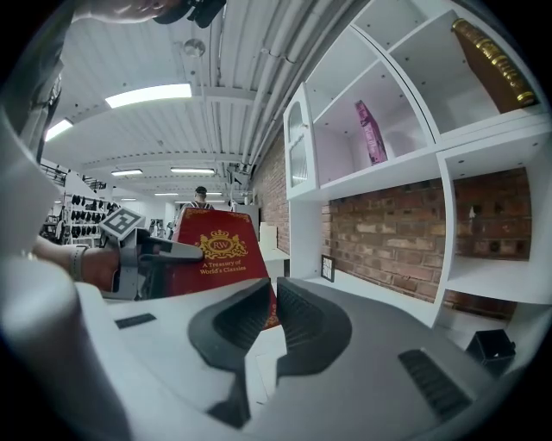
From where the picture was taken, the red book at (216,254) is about 8.9 inches away.
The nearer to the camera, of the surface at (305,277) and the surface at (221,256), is the surface at (221,256).
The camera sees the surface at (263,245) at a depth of 70.9 inches.
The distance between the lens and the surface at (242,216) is 13.1 inches.
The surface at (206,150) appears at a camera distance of 108.0 inches.
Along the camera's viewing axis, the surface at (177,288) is 6.2 inches out.
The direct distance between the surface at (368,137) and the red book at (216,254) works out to 19.1 inches.
